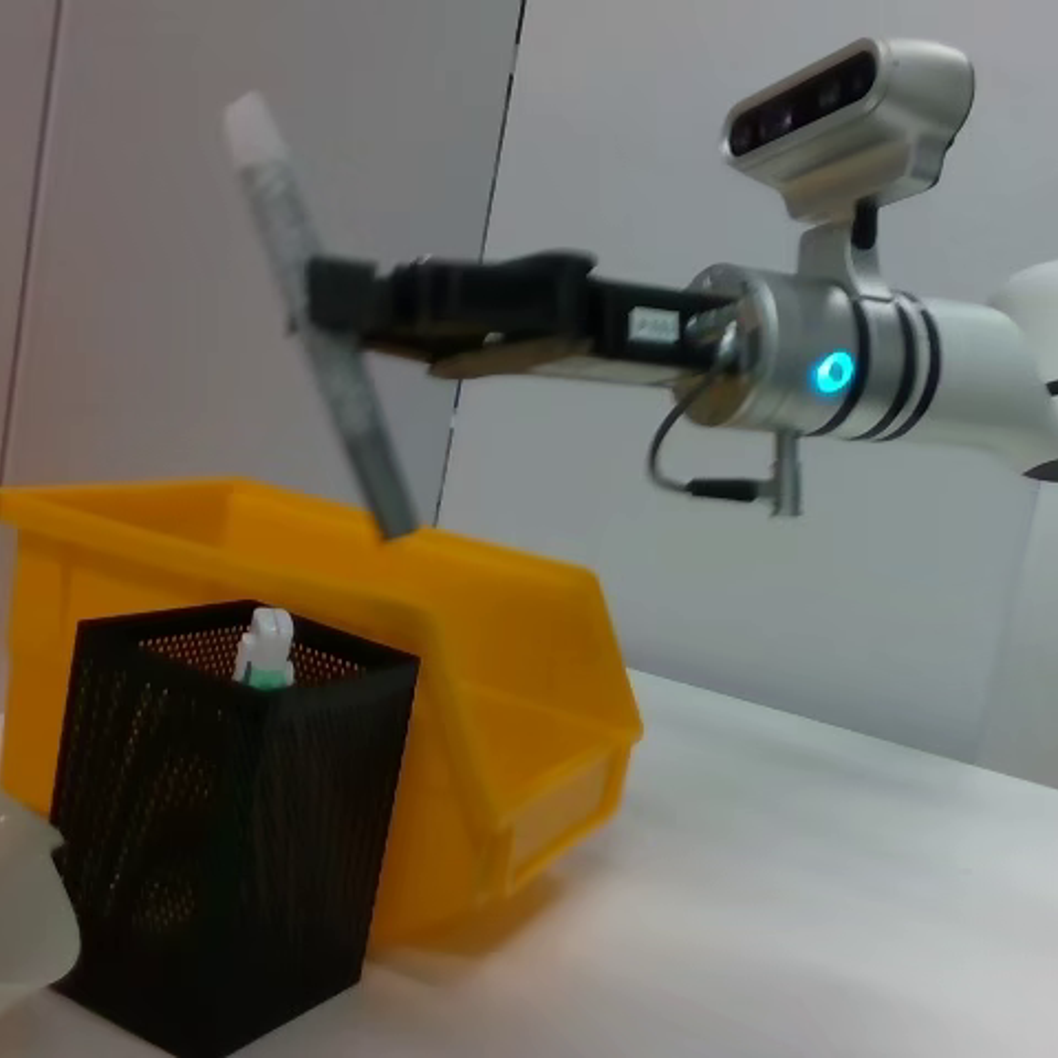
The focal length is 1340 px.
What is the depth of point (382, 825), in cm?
42.3
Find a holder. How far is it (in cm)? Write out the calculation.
Location: (219, 847)
Endpoints: (53, 801), (381, 859)
Span in pixels = √((381 − 53)² + (859 − 801)²) = 333 px
True span ≈ 9.7 cm
Distance from the camera = focal length × true span ÷ span in pixels = 1340 × 9.7 ÷ 333 = 39.0 cm
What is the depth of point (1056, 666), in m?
2.815
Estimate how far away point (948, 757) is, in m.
0.881
